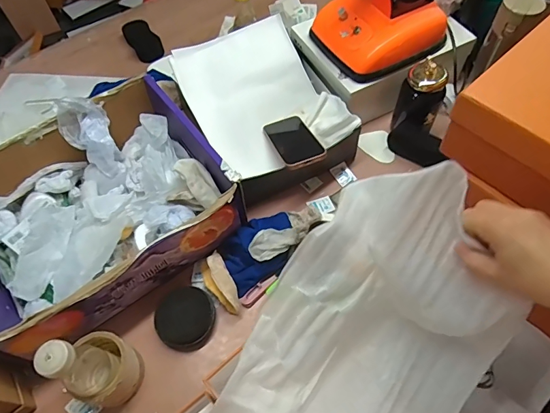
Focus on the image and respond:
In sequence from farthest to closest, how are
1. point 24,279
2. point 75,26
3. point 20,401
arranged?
point 75,26, point 24,279, point 20,401

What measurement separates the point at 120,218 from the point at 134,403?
0.961 feet

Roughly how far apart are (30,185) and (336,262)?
0.591m

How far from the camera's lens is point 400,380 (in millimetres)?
444

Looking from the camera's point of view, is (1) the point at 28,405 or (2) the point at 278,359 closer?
(2) the point at 278,359

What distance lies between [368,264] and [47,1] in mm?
2228

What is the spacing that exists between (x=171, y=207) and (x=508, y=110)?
502 mm

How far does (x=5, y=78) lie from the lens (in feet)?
3.293

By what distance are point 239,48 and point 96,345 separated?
597mm

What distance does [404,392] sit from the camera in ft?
1.455

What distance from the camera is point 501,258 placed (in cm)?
36.7

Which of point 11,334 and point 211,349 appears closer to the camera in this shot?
point 11,334

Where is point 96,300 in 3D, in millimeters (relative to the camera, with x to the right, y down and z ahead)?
(-260, 136, 604)

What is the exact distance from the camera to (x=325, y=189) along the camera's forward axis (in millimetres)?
788

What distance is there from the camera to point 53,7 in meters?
2.026

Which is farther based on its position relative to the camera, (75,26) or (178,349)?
(75,26)

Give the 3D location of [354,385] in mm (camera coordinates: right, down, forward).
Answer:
(87, 193, 449)

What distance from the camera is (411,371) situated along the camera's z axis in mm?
448

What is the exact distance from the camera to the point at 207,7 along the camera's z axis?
1103mm

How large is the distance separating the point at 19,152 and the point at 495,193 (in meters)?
0.732

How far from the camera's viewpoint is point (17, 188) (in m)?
0.733

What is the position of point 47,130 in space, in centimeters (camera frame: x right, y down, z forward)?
(-39.3, -13.1, 71.7)

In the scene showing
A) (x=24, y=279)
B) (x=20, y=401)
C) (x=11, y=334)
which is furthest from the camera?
(x=24, y=279)
